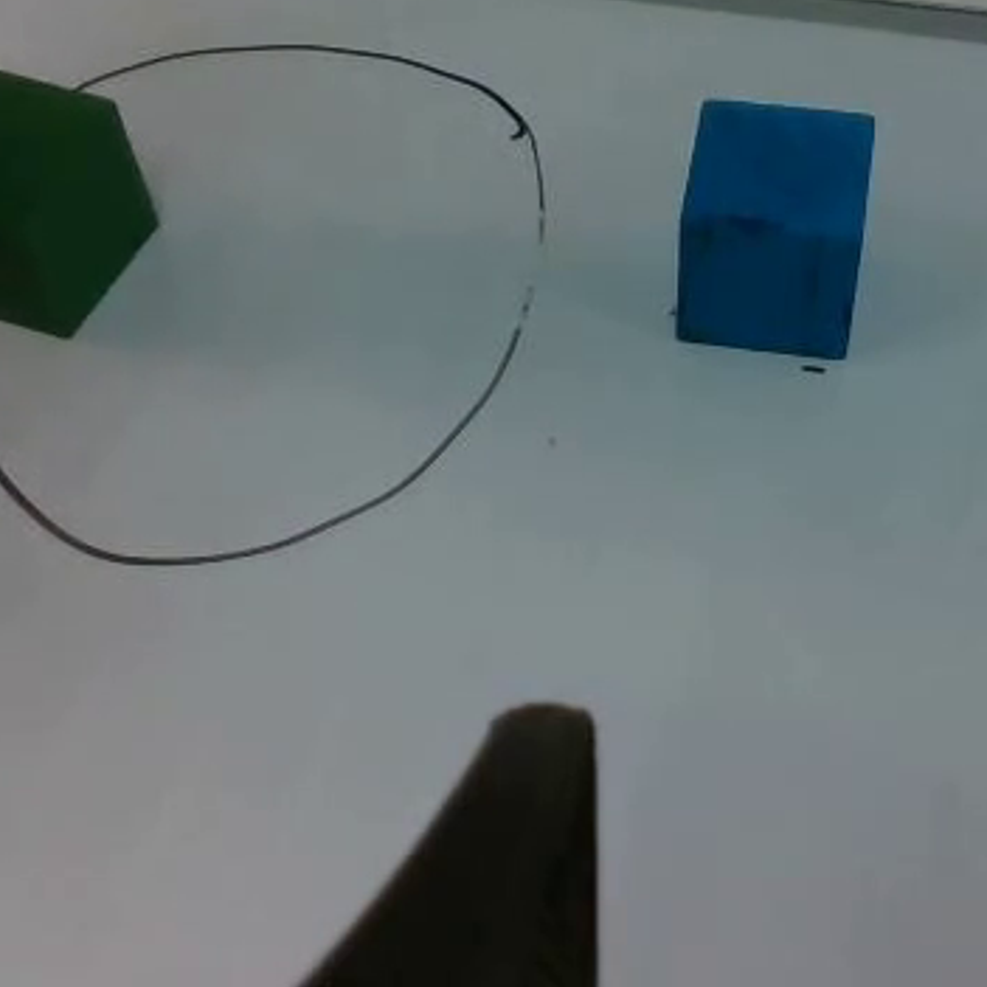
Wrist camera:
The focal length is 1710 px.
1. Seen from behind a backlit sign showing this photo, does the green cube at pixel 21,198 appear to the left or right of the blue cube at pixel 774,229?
Right.
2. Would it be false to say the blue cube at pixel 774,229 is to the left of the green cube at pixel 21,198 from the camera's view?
Yes.
